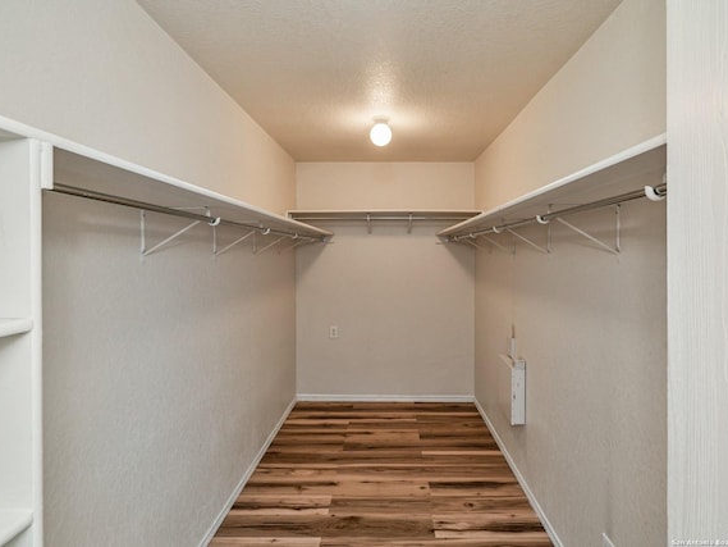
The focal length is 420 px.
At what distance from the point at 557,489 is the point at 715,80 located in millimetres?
2018

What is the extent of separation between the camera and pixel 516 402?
8.43 ft

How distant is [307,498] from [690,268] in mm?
2416

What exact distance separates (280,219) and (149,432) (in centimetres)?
119

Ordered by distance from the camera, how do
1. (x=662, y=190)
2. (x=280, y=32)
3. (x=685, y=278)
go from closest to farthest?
(x=685, y=278) → (x=662, y=190) → (x=280, y=32)

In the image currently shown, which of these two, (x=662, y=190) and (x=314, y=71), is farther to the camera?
(x=314, y=71)

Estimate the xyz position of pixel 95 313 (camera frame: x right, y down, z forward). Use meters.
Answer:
(-0.82, 0.12, 1.31)

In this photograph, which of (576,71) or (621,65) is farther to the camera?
(576,71)

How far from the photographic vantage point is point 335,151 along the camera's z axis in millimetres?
3810

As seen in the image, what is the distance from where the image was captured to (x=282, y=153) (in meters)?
3.73

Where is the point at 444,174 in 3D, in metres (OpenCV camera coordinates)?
(0.81, -0.99, 4.21)

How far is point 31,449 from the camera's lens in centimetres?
75

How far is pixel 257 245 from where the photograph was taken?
116 inches

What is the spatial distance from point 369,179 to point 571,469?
3.08 meters

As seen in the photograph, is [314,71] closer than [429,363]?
Yes

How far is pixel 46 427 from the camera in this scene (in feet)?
3.69

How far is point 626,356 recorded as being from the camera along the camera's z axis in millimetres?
1464

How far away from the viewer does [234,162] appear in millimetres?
2593

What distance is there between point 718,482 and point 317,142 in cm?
334

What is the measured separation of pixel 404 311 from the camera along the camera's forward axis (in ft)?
13.8

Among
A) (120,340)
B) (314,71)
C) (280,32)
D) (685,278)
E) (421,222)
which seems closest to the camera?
(685,278)

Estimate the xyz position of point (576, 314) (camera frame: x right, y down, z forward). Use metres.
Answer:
(0.96, 0.18, 1.87)

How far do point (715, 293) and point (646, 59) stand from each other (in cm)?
109
